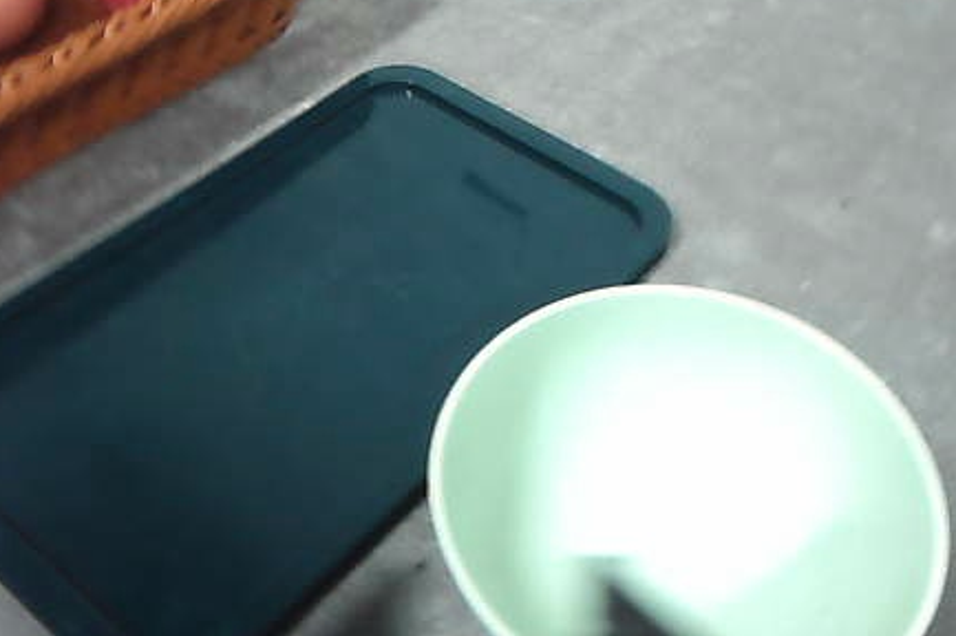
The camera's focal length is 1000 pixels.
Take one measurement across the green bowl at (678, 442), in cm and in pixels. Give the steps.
Actual span ≈ 13.6 cm
Edge pixels: (430, 480), (947, 524)
Apparent span = sqrt((947 - 430)^2 + (524 - 480)^2) = 519 px
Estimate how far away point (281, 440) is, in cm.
32.7
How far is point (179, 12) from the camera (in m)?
0.380
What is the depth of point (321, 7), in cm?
49.2
